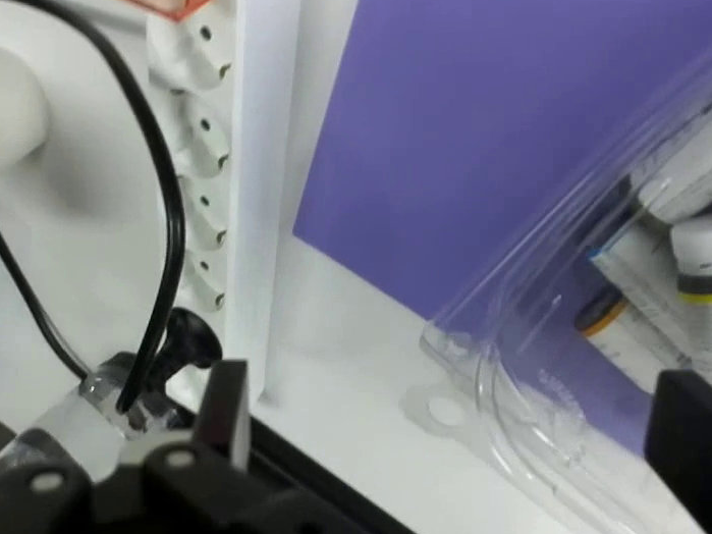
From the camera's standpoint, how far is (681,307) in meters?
0.25

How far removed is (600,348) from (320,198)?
14.3 cm

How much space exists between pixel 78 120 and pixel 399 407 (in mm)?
246

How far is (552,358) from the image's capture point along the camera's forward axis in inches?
13.32

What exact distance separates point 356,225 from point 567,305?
10.2 centimetres

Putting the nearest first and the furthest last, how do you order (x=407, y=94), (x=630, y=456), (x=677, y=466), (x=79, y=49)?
(x=677, y=466) < (x=407, y=94) < (x=630, y=456) < (x=79, y=49)

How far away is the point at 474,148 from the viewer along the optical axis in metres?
0.30

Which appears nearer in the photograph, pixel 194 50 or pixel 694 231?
pixel 694 231

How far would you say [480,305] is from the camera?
1.121 feet

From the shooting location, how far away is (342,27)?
0.30 m

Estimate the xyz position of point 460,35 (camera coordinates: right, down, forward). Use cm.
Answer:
(3.7, -8.3, 27.6)

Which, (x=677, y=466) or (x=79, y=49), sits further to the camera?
(x=79, y=49)

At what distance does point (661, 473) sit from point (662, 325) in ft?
0.39

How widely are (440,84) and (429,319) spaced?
12.0 centimetres

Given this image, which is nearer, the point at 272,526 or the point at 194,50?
the point at 272,526

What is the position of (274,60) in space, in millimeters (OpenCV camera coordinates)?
(-34, -84, 307)

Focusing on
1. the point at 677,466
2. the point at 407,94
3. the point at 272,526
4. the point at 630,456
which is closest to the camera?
the point at 272,526

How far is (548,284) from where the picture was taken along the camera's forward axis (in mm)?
317

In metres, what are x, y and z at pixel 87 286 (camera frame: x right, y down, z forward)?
(-0.193, 0.014, 0.524)

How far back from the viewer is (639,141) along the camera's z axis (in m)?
0.26

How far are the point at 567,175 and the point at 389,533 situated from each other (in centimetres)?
29.4

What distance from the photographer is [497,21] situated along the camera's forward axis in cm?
26.7

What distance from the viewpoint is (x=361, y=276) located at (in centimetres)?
37.2
